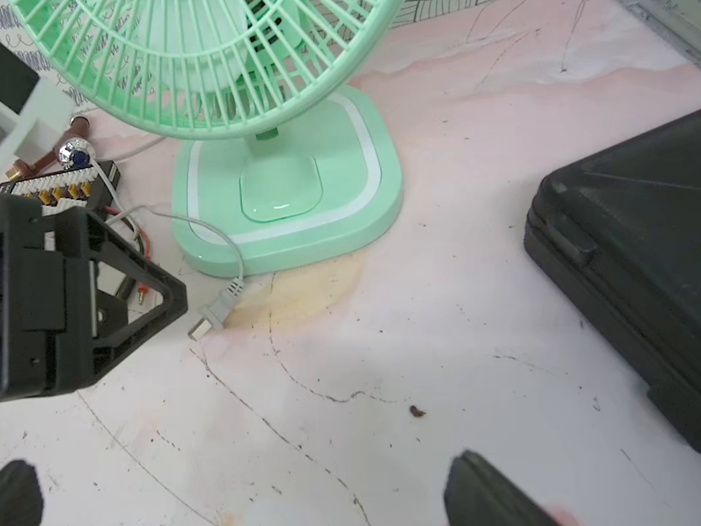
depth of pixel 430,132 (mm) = 406
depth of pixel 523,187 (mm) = 361
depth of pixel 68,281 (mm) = 144
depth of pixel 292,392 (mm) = 282
